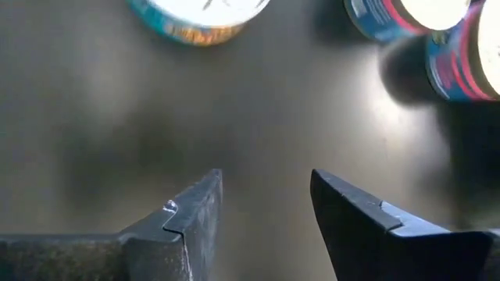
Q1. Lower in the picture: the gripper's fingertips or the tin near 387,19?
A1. The gripper's fingertips

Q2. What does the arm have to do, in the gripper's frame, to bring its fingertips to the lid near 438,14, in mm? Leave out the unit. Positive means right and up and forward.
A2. 115, 76, 91

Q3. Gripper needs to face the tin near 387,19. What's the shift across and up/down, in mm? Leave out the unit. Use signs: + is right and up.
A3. 81, 73

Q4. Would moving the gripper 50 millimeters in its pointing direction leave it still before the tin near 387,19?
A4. Yes

